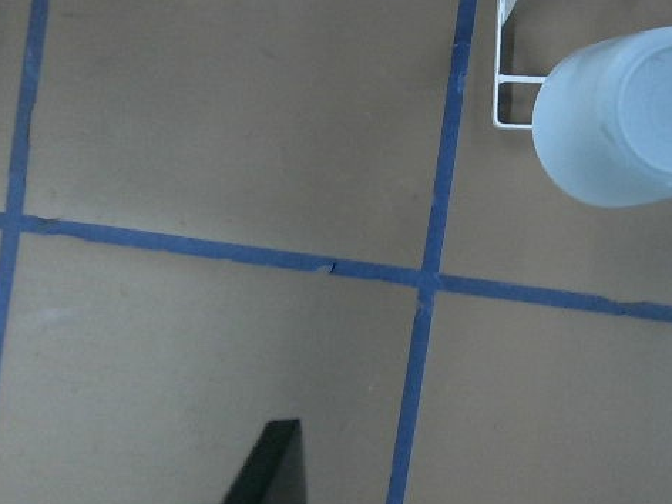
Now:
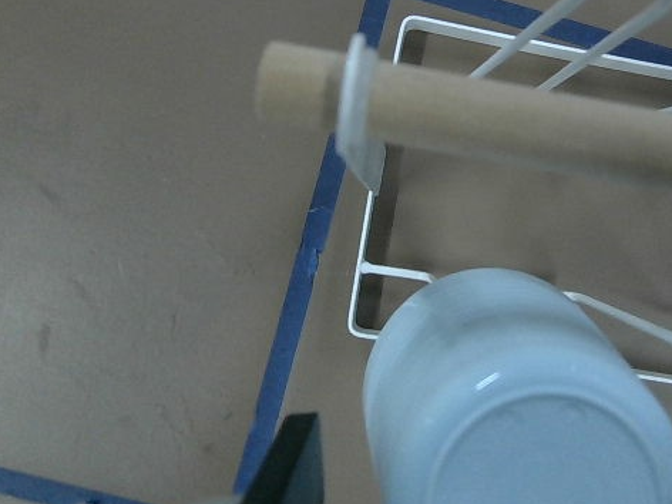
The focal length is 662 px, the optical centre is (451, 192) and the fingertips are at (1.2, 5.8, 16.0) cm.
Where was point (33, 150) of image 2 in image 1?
[252, 24]
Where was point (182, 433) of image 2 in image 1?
[385, 212]
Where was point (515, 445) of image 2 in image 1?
[662, 74]
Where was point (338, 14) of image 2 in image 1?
out of view
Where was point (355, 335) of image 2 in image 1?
[499, 127]
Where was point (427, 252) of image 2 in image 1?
[542, 65]
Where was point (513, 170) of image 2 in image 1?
out of view
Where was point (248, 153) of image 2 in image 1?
[404, 7]
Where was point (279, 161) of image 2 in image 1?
[427, 10]
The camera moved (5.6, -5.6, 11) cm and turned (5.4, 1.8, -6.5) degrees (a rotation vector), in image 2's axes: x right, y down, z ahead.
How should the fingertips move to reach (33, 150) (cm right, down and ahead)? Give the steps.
Match in image 1: (252, 24)
Lens distortion: small
Corrected for the turn = (252, 24) rotated by (-5.4, -1.8, 6.5) degrees = (250, 65)
Disparity in x = 250 − 33 = 217 px
Pixels from centre = 250 − 451 = -201 px
Depth = (focal length × move right − pixels from centre × move ahead) ÷ disparity = (662 × 5.6 − (-201) × 11) ÷ 217 = (3707.2 − (-2211)) ÷ 217 = 5918.2 ÷ 217 = 27.3 cm
Right of the camera = (x − centre x) × depth ÷ focal length = (33 − 451) × 27.3 ÷ 662 = -17.2 cm
Down from the camera = (y − centre y) × depth ÷ focal length = (150 − 192) × 27.3 ÷ 662 = -1.7 cm
Offset = (right, down, depth) − fingertips = (-17.2, -1.7, 27.3) − (1.2, 5.8, 16.0) = (-18.4, -7.5, 11.3) cm
Between the fingers? no
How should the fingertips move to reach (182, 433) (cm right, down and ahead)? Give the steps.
Match in image 1: (385, 212)
Lens distortion: small
Corrected for the turn = (385, 212) rotated by (-5.4, -1.8, 6.5) degrees = (358, 266)
Disparity in x = 358 − 182 = 176 px
Pixels from centre = 358 − 451 = -93 px
Depth = (focal length × move right − pixels from centre × move ahead) ÷ disparity = (662 × 5.6 − (-93) × 11) ÷ 176 = (3707.2 − (-1023)) ÷ 176 = 4730.2 ÷ 176 = 26.9 cm
Right of the camera = (x − centre x) × depth ÷ focal length = (182 − 451) × 26.9 ÷ 662 = -10.9 cm
Down from the camera = (y − centre y) × depth ÷ focal length = (433 − 192) × 26.9 ÷ 662 = 9.8 cm
Offset = (right, down, depth) − fingertips = (-10.9, 9.8, 26.9) − (1.2, 5.8, 16.0) = (-12.1, 4.0, 10.9) cm
Between the fingers? no
